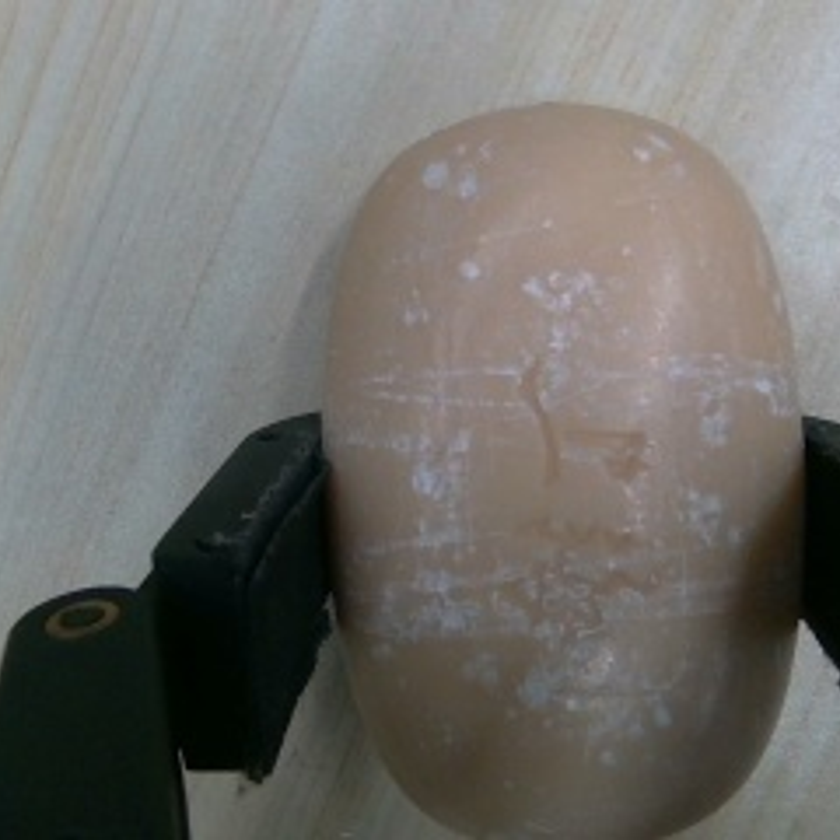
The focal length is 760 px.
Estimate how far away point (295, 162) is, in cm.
10.7
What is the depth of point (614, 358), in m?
0.072
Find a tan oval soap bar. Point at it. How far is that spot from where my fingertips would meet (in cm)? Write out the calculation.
Where the fingertips would meet: pixel (555, 470), depth: about 11.4 cm
Tan oval soap bar: pixel (565, 446), depth: about 7.1 cm
Forward = object depth - fingertip depth = 7.1 - 11.4 = -4.3 cm
Right of the fingertips: about -0.3 cm
Down from the fingertips: about -0.5 cm
Distance = sqrt(forward^2 + right^2 + down^2) = sqrt((-4.3)^2 + (-0.3)^2 + (-0.5)^2) = 4.3 cm
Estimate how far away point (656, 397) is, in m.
0.072
